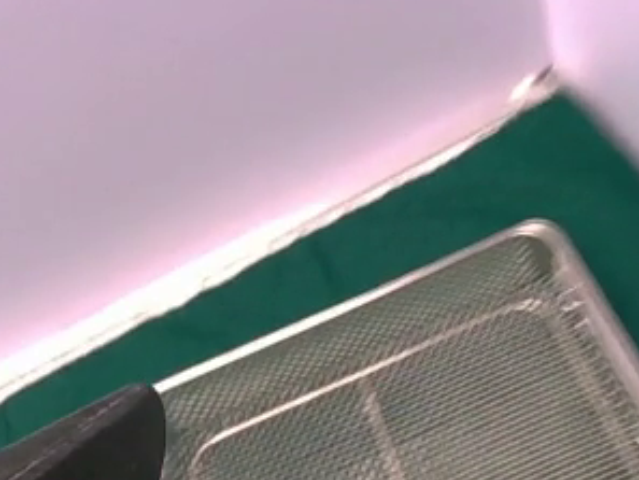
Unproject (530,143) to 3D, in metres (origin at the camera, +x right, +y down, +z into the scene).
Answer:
(0.187, -0.085, 0.739)

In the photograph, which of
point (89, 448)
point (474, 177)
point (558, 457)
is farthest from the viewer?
point (474, 177)

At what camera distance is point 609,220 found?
665 mm

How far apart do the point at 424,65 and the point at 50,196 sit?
12.86 inches

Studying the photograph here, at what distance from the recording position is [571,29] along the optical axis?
704 millimetres

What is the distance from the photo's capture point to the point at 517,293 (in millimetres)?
643

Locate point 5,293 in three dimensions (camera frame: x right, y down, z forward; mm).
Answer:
(-263, 47, 746)

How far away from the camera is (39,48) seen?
1.997ft

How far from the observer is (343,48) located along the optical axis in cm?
69.6

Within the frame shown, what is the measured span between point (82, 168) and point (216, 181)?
11.1cm

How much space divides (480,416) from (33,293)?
40.0 centimetres

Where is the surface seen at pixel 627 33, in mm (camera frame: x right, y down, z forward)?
(226, -152, 607)

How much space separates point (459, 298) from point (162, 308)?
27.4cm

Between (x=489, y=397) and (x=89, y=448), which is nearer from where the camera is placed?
(x=89, y=448)

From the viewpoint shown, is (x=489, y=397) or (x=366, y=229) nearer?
(x=489, y=397)

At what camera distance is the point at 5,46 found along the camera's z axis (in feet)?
1.967

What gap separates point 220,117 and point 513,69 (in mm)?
274

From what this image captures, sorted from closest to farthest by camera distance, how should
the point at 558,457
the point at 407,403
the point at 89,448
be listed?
the point at 89,448, the point at 558,457, the point at 407,403

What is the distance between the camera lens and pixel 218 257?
784mm

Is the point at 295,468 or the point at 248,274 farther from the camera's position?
the point at 248,274

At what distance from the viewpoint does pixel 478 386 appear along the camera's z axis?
61.8 centimetres

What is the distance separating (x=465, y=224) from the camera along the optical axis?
712mm

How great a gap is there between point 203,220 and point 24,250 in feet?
0.485
